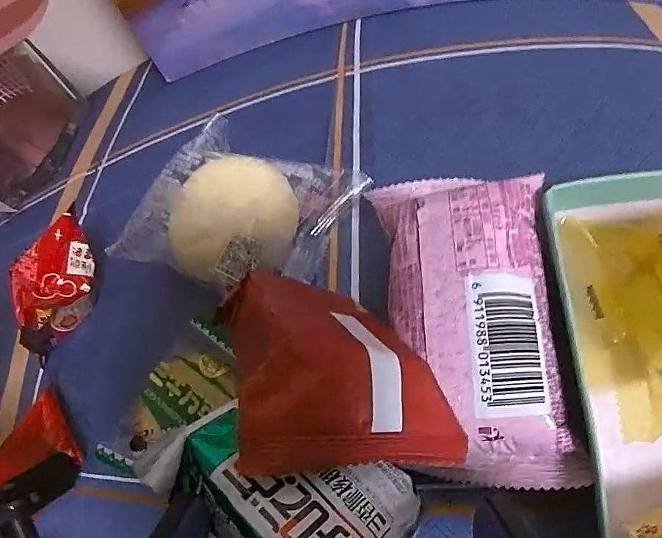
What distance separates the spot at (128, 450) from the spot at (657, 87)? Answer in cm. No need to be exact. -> about 31 cm
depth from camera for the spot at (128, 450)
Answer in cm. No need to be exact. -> about 16 cm
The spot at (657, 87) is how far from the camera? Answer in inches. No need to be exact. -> about 7 in
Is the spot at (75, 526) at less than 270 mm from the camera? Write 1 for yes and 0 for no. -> 1
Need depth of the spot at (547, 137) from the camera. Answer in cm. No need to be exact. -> about 18 cm
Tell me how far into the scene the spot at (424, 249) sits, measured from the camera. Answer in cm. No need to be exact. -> about 14 cm
